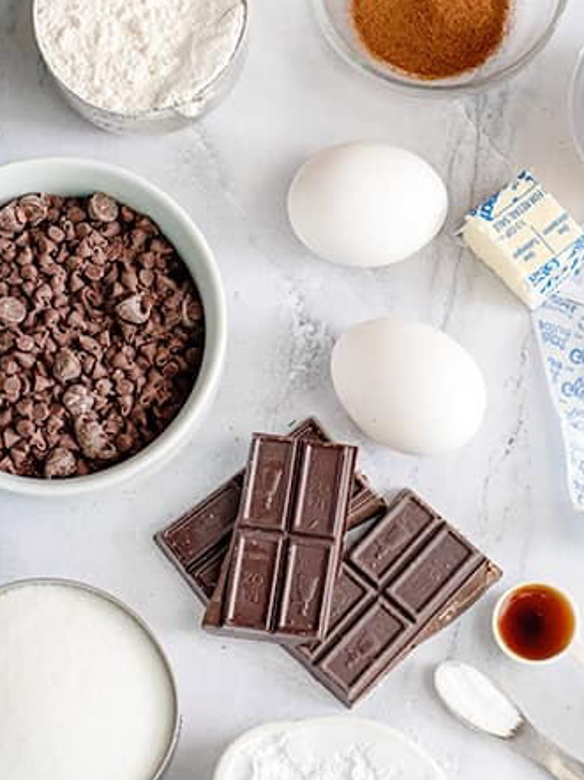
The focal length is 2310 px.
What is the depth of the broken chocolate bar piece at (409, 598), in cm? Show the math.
Edge pixels: (309, 674), (455, 528)
Actual size ≈ 7.2 cm
Size in the image = sqrt((455 - 309)^2 + (674 - 528)^2) = 206 px
Distance from the camera = focal length * actual size / size in the image = 2310 * 7.2 / 206 = 80.7 cm
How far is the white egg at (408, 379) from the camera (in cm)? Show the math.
Edge pixels: (331, 385), (485, 385)
Actual size ≈ 5.3 cm
Size in the image = 485 - 331 = 154 px
Distance from the camera = focal length * actual size / size in the image = 2310 * 5.3 / 154 = 79.5 cm
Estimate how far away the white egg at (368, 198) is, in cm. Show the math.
Edge pixels: (286, 206), (448, 206)
Actual size ≈ 5.6 cm
Size in the image = 448 - 286 = 162 px
Distance from the camera = focal length * actual size / size in the image = 2310 * 5.6 / 162 = 79.9 cm
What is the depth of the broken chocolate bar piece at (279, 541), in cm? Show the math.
Edge pixels: (297, 436), (257, 638)
Actual size ≈ 7.1 cm
Size in the image = sqrt((297 - 257)^2 + (638 - 436)^2) = 206 px
Distance from the camera = focal length * actual size / size in the image = 2310 * 7.1 / 206 = 79.6 cm
